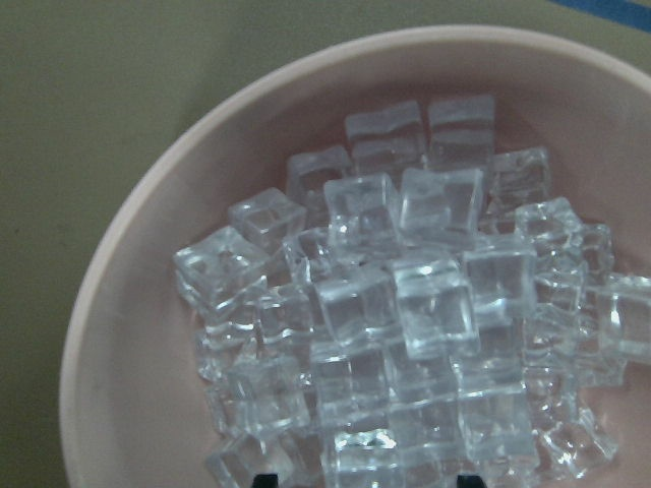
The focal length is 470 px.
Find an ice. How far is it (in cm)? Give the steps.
Pixel: (268, 218)
Opposite edges: (246, 239), (285, 196)
Apparent size = √((285 - 246)² + (239 - 196)²) = 58 px
True size ≈ 2.0 cm
Distance = focal length · true size / apparent size = 470 · 2.0 / 58 = 16.2 cm
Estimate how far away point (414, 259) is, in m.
0.153
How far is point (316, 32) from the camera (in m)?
0.200
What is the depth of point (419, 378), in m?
0.163
